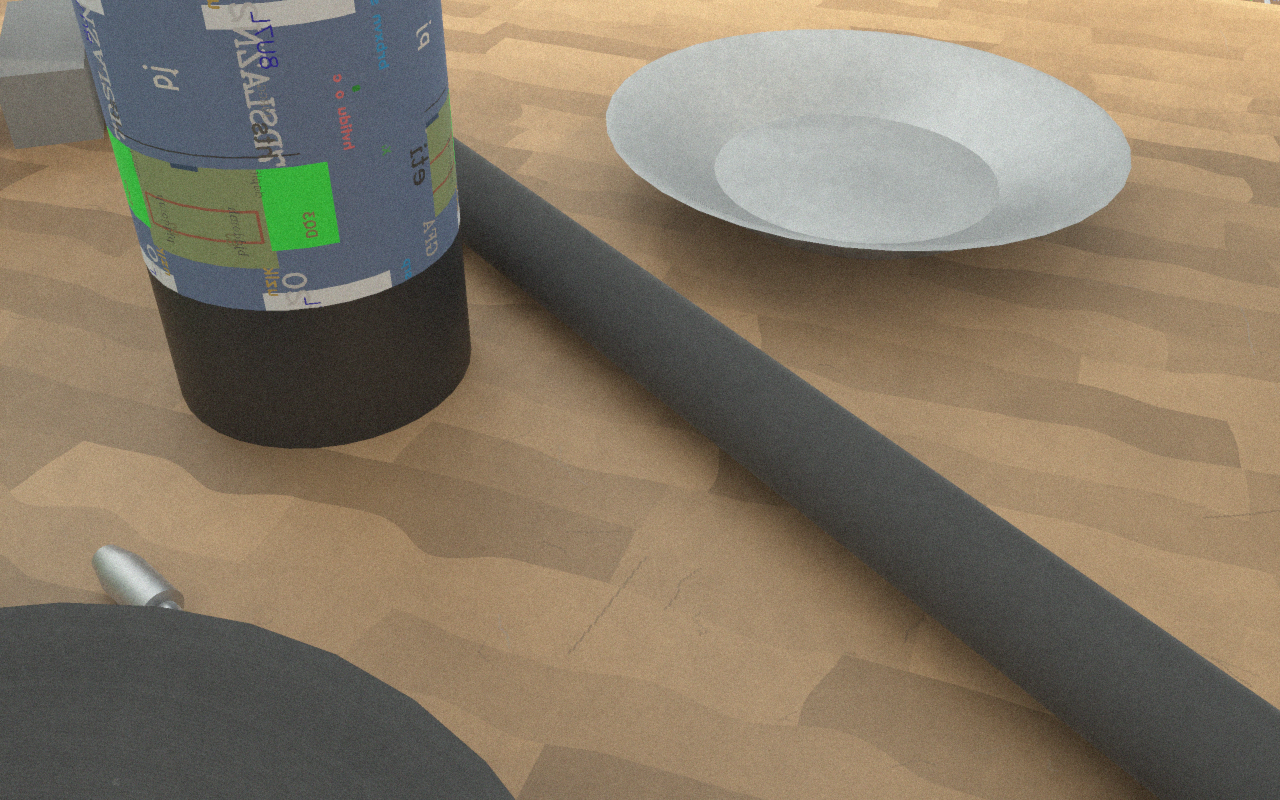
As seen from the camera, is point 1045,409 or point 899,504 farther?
point 1045,409

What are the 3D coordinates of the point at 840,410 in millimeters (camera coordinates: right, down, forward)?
(45, 2, 261)

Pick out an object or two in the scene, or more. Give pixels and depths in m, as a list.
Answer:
- plug (133, 579): 0.237 m
- plate (868, 142): 0.417 m

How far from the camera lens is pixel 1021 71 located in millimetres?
425

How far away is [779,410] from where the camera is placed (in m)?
0.261

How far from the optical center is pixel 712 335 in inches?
11.08

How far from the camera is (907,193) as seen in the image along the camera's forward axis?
0.387 m

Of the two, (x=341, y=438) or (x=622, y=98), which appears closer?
(x=341, y=438)

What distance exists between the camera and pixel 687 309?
0.952 feet

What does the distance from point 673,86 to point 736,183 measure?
5.4 centimetres

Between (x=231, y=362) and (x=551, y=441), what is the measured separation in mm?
77

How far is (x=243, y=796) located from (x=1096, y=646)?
5.88 inches

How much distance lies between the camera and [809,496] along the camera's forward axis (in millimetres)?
252

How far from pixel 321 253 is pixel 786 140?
212 millimetres

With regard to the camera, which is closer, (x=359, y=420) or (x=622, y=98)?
(x=359, y=420)

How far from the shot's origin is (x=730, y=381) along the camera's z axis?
270mm

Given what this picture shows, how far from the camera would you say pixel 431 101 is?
259 millimetres

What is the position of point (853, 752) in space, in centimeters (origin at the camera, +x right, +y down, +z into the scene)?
(4.0, 6.5, 21.8)
